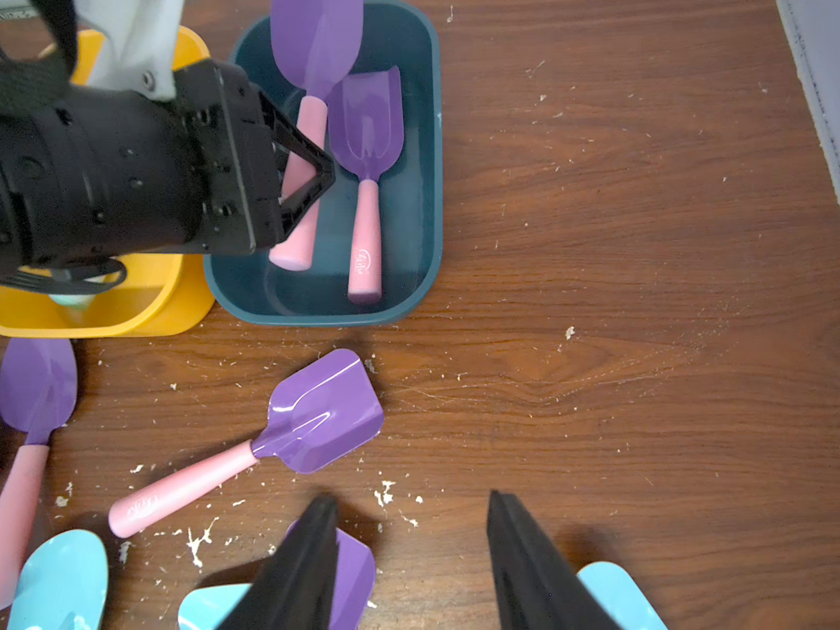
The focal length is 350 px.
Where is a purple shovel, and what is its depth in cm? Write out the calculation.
Location: (327, 416)
Opposite edges: (115, 534), (370, 384)
Span in the image = √((370 − 115)² + (534 − 384)²) = 296 px
Real span ≈ 20.6 cm
Depth = focal length × real span / span in the image = 350 × 20.6 / 296 = 24.4 cm
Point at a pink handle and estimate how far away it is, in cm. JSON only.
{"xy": [151, 503], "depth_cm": 25.7}
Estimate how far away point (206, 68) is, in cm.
13.6
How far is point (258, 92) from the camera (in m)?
0.160
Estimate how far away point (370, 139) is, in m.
0.316
